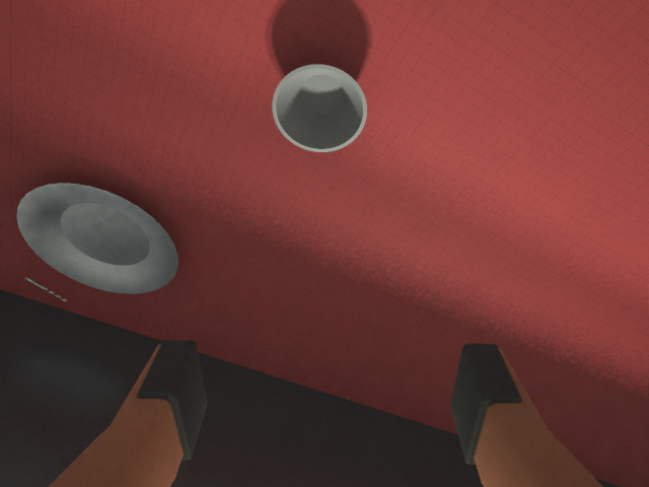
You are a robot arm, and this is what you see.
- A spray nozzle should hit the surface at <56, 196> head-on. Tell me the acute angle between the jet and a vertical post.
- 23°
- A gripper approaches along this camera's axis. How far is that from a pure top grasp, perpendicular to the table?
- 45°
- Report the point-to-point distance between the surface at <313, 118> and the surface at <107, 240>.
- 0.322 m
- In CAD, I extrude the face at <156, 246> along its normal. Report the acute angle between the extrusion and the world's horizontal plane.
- 67°
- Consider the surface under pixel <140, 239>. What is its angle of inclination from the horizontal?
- 0°
